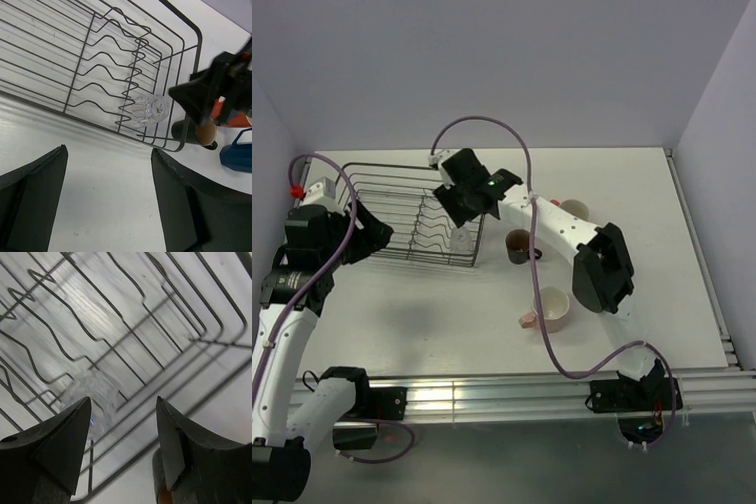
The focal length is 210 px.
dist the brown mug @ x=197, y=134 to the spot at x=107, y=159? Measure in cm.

19.7

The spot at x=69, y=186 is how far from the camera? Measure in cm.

35.8

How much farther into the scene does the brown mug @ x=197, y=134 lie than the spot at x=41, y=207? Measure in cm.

34.2

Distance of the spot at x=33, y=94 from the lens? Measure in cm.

33.8

